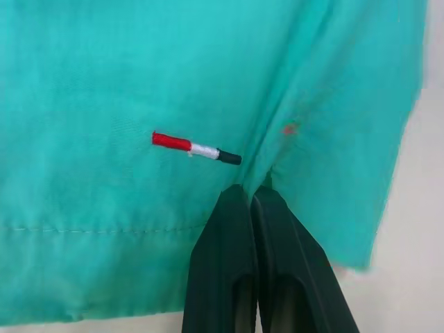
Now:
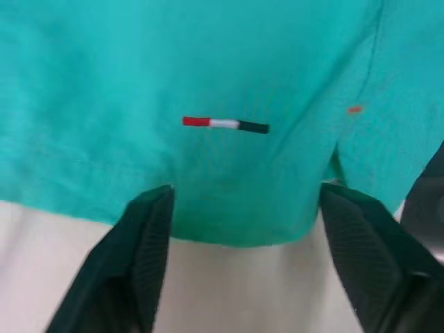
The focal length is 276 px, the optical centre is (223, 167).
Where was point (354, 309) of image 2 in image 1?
on the gripper
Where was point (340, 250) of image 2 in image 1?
on the gripper
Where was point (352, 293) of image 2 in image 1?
on the gripper
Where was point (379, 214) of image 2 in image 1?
on the gripper
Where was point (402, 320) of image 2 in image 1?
on the gripper
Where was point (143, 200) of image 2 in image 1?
on the gripper
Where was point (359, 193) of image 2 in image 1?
on the gripper
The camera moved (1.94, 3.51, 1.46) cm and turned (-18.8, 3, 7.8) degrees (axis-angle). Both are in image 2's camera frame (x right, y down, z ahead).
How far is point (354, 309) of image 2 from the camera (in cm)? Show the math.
Same point in image 1: it moves with the camera, so can't triangulate
Depth ~ 7.4 cm
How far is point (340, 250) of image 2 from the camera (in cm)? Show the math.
Same point in image 1: it moves with the camera, so can't triangulate
Depth ~ 8.3 cm
